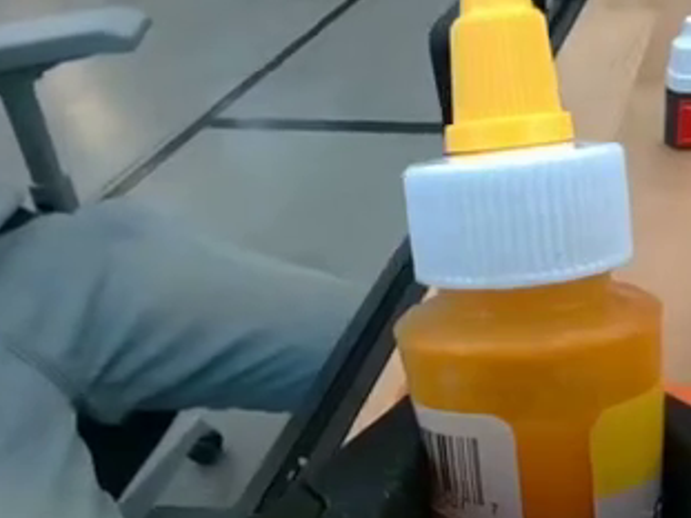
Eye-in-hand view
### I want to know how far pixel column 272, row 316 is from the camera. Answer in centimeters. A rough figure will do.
71 centimeters

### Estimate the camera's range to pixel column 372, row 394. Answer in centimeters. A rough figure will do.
21 centimeters

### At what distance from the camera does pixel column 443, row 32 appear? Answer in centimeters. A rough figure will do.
28 centimeters

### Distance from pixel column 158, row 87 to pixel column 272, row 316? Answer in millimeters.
2427 millimeters

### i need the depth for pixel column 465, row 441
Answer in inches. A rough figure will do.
3 inches

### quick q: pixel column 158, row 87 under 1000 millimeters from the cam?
no

